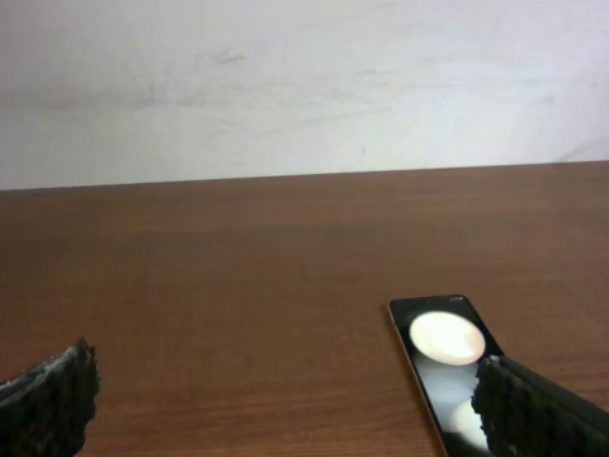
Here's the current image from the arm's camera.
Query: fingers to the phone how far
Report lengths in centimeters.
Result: 26.1 cm
